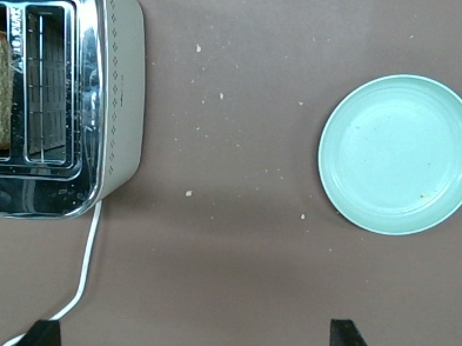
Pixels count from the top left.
Should the camera swing left or right to bring the toaster toward the centre of the view? left
Could the gripper sweep through the whole right half of the photo and hit the toaster? no
